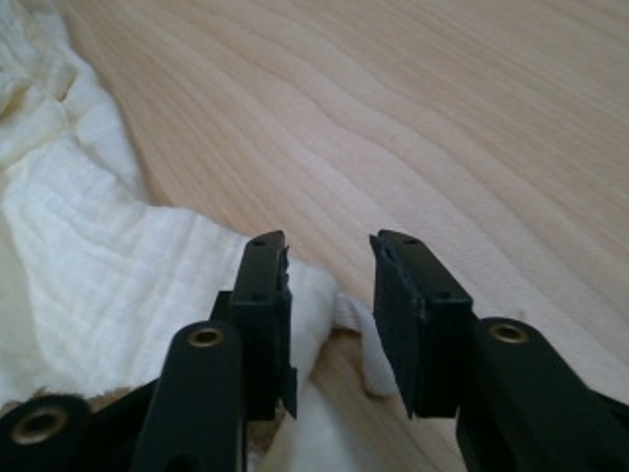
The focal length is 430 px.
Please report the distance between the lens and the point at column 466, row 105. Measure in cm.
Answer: Around 16.5 centimeters.
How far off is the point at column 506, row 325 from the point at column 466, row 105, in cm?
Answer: Around 11.7 centimeters.
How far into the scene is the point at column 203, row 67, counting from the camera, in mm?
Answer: Somewhere near 189 millimeters.
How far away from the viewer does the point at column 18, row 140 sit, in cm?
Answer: 16.0 centimeters.
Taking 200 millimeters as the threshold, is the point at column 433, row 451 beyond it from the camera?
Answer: No.
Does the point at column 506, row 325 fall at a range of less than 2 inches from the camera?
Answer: No.
